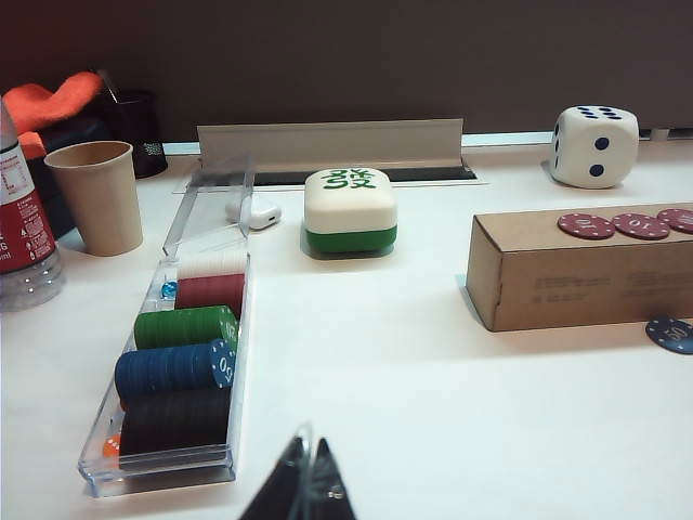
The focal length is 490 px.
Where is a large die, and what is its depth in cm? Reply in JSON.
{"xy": [596, 138], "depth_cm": 57.1}
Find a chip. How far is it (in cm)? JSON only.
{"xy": [633, 224], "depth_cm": 36.1}
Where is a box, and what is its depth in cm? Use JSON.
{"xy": [535, 276], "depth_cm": 34.7}
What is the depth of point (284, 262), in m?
0.464
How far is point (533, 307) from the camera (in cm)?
35.9
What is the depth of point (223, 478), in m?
0.264
